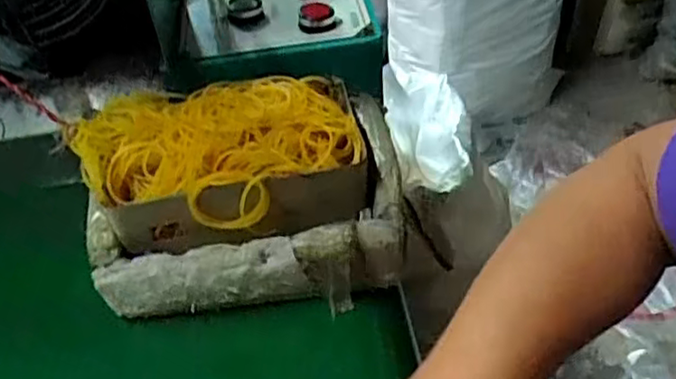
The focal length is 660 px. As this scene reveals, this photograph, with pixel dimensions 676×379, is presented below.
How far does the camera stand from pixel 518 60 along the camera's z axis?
1582mm

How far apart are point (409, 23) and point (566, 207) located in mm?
1199

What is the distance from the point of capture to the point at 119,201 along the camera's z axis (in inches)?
15.87

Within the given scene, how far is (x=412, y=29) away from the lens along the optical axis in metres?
1.478

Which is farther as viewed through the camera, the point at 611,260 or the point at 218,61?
the point at 218,61

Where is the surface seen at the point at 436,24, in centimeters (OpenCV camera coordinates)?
(21.4, -35.9, 143.2)

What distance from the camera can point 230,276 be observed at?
1.327 feet

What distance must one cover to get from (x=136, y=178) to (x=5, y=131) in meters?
0.158

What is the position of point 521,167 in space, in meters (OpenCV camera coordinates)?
(0.407, -0.049, 1.461)

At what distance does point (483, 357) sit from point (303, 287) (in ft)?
0.489

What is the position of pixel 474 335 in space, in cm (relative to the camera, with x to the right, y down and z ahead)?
(6.5, 6.9, 31.2)

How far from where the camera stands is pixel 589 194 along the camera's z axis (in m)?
0.347

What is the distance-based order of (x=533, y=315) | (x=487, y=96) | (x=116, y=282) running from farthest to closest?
(x=487, y=96) > (x=116, y=282) > (x=533, y=315)

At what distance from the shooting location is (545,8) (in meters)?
1.490

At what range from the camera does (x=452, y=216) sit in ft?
2.538

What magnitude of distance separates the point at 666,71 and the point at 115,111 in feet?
5.746

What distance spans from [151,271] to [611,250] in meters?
0.262

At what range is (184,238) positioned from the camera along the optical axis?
415mm

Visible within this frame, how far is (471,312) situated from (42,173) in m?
0.349

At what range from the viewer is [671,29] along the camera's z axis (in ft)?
5.531

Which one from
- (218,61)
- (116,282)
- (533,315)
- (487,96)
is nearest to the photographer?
(533,315)

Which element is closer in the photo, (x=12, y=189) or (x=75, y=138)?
(x=75, y=138)

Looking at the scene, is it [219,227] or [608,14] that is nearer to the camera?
[219,227]
